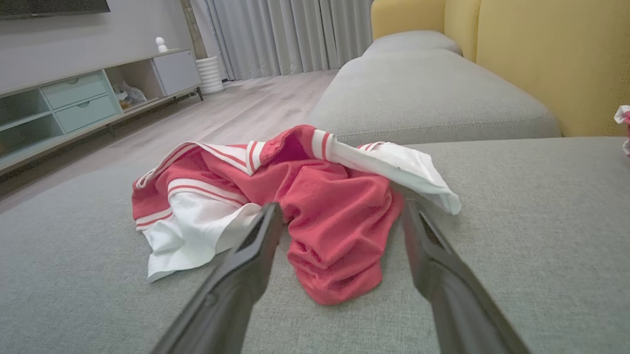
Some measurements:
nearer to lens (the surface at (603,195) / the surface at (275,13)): The surface at (603,195).
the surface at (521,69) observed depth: 2.6 feet.
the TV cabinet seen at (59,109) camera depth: 6.1 feet.
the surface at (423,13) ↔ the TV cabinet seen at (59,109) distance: 8.6 feet.
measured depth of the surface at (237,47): 12.4 feet.
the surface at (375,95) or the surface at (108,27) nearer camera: The surface at (375,95).
